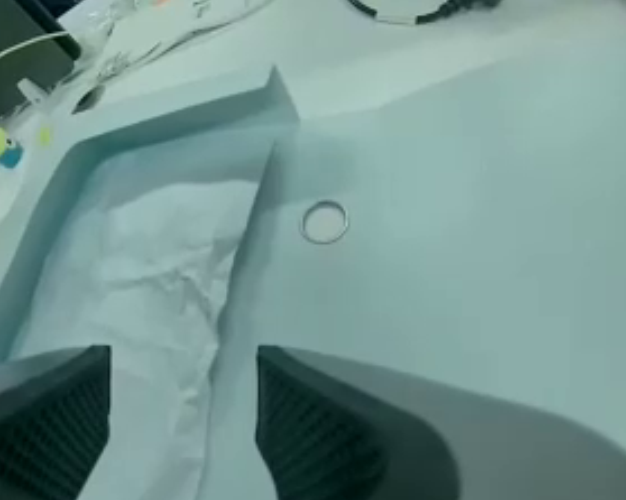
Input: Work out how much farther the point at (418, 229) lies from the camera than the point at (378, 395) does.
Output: The gap is 4.2 inches.
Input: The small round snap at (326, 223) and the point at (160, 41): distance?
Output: About 13.9 inches apart.
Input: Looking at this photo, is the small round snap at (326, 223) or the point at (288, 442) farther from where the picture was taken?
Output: My answer is the small round snap at (326, 223).
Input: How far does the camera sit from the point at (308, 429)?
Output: Roughly 3.7 inches.
